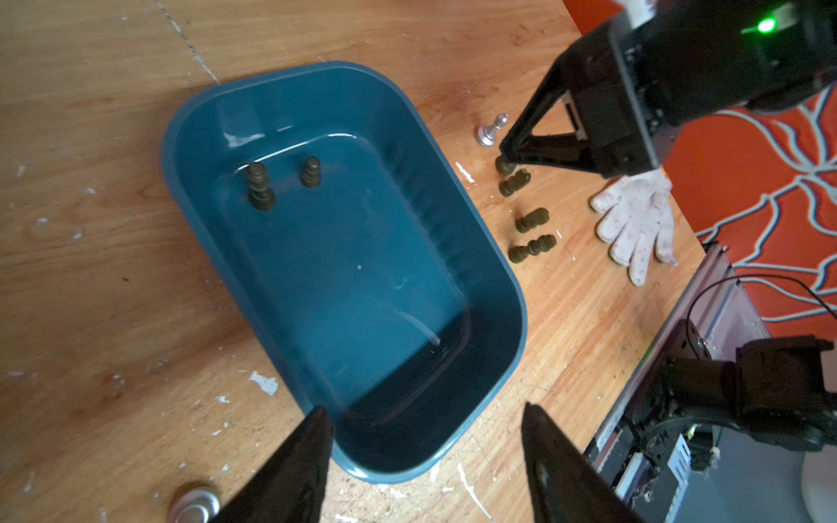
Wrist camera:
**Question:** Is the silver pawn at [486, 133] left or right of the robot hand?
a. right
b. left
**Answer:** a.

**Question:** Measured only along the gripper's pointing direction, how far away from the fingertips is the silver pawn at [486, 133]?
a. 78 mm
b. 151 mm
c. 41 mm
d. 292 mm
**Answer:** d.

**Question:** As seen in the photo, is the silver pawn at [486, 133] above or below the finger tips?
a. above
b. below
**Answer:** a.

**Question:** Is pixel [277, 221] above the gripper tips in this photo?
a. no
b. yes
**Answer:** b.

